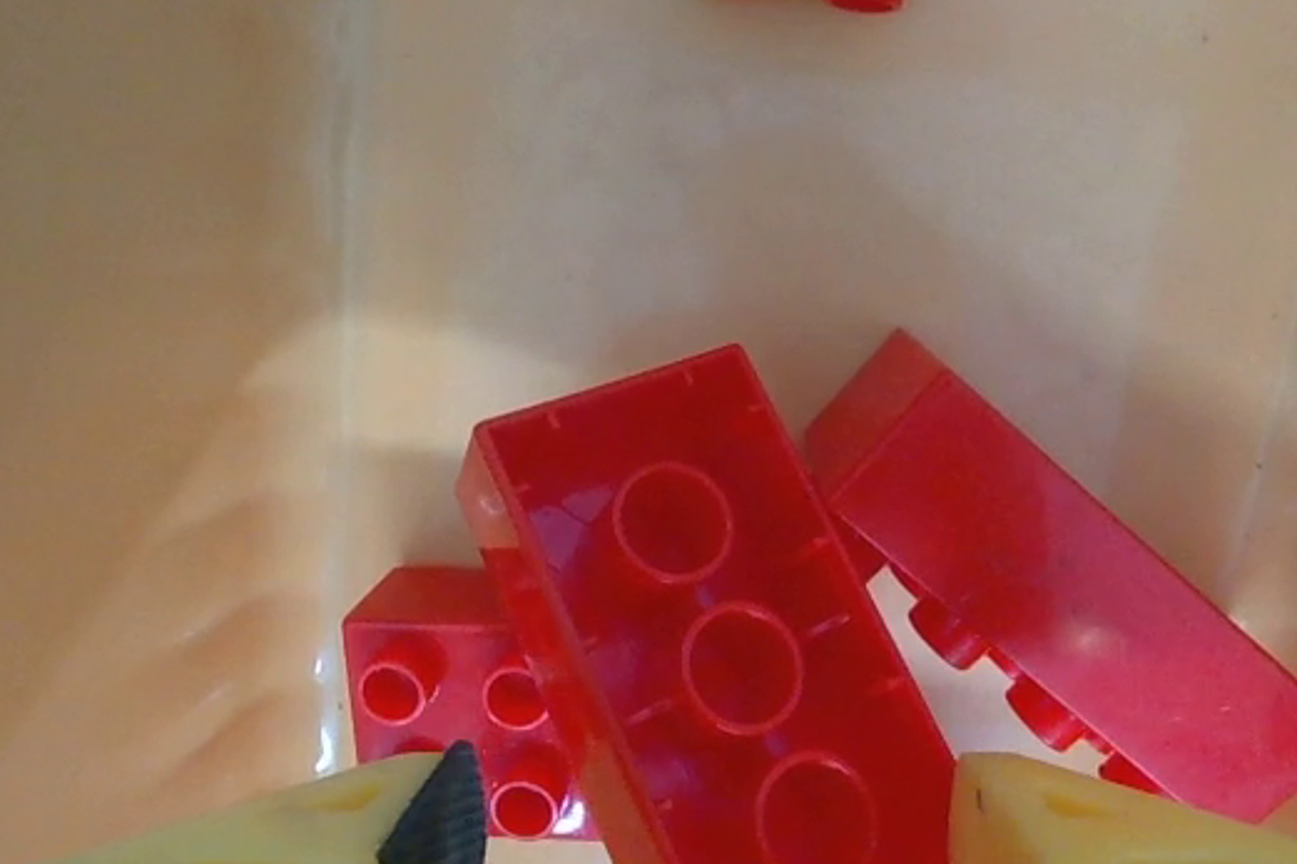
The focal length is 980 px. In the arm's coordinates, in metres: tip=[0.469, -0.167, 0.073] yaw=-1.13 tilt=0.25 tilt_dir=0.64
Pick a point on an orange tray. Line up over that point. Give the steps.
Orange tray: at (113, 217)
Where the gripper would land: (709, 795)
Gap right in the picture: about -0.061 m
Gap up in the picture: about 0.056 m
Picture right, in the arm's axes = (cos(yaw), sin(yaw)) = (cos(-1.13), sin(-1.13)) = (0.427, -0.904)
Picture up, in the arm's axes = (-sin(yaw), cos(yaw)) = (0.904, 0.427)
Move = gap right * picture right + gap up * picture up = -0.061 * (0.427, -0.904) + 0.056 * (0.904, 0.427) = (0.025, 0.079) m
Target = tip + move = (0.469, -0.167) + (0.025, 0.079) = (0.494, -0.088) m
Length of the move = sqrt(0.025^2 + 0.079^2) = 0.083 m
Lined up before the move (within 0.02 m)? 0.083 >= 0.02, so no
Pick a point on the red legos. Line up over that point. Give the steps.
Red legos: at (733, 693)
Where the gripper would land: (709, 795)
Gap right in the picture: about 0.003 m
Gap up in the picture: about 0.008 m
Picture right, in the arm's axes = (cos(yaw), sin(yaw)) = (cos(-1.13), sin(-1.13)) = (0.427, -0.904)
Picture up, in the arm's axes = (-sin(yaw), cos(yaw)) = (0.904, 0.427)
Move = gap right * picture right + gap up * picture up = 0.003 * (0.427, -0.904) + 0.008 * (0.904, 0.427) = (0.009, 0.001) m
Target = tip + move = (0.469, -0.167) + (0.009, 0.001) = (0.478, -0.166) m
Length of the move = sqrt(0.009^2 + 0.001^2) = 0.009 m
Lined up before the move (within 0.02 m)? 0.009 < 0.02, so yes
